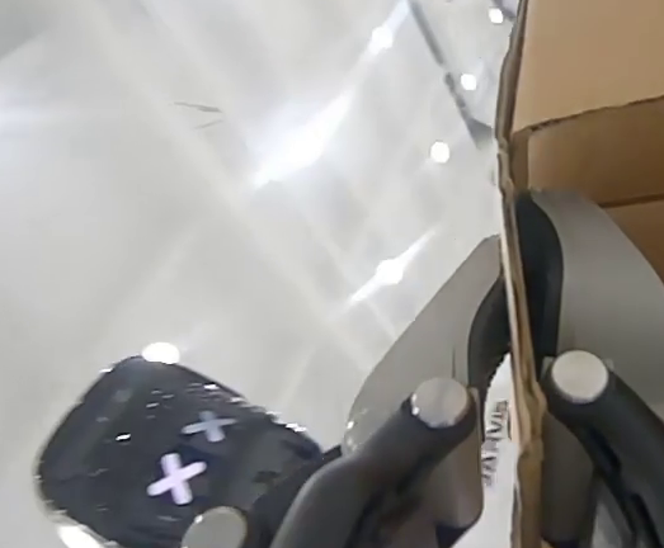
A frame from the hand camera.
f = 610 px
Estimate the distance between the camera and the spot at pixel (253, 237). No need to be exact.
4.3 meters
Tell me the distance from the viewpoint to the spot at pixel (226, 450). No need to be exact.
0.6 meters
Depth of the spot at pixel (45, 305) from the viewer? No need to be exact.
3.6 meters
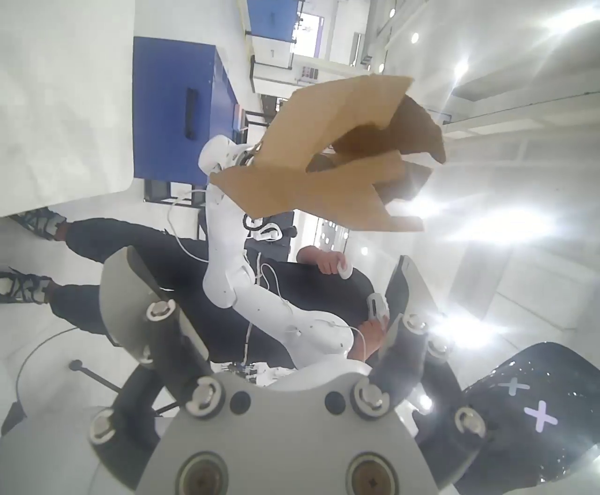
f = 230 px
Estimate the distance between the camera and the spot at pixel (481, 295). No need to be exact.
4.7 meters
Tell me the distance from the viewpoint to the spot at pixel (366, 29). No need to be exact.
5.0 meters
Depth of the spot at pixel (148, 221) from the viewer? No need to be exact.
1.9 meters
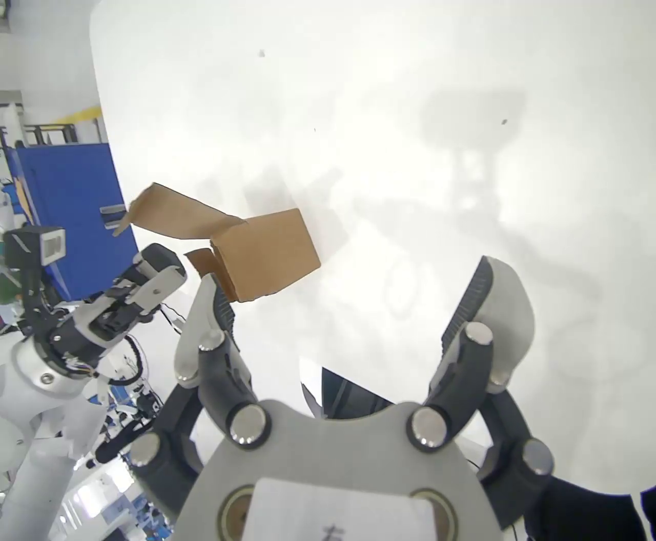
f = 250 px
Estimate the distance between the camera and the spot at pixel (356, 396). No need to be exact.
0.9 meters
Tell me the distance from the viewpoint to the spot at pixel (142, 299). No need to be exact.
0.2 meters
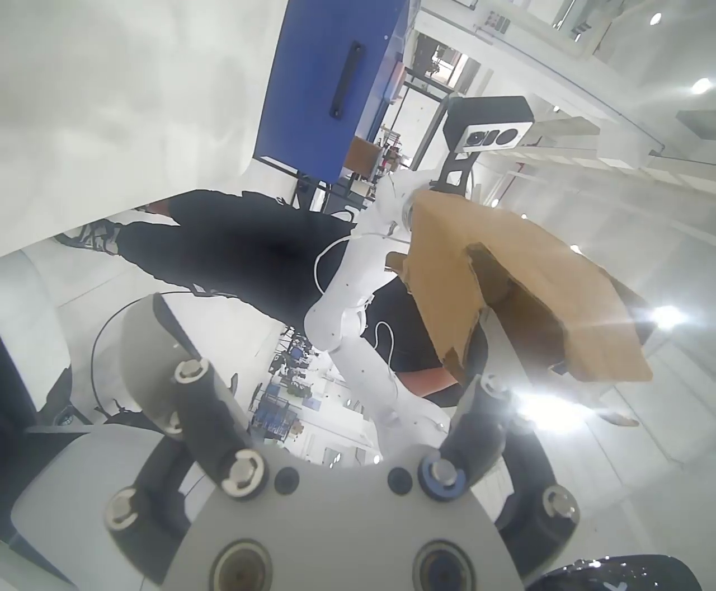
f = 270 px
Estimate the distance between the camera and the spot at pixel (592, 41). No need to be exact.
3.7 meters
Tell me the distance from the viewpoint to the spot at pixel (227, 267). No need to be exact.
0.8 meters
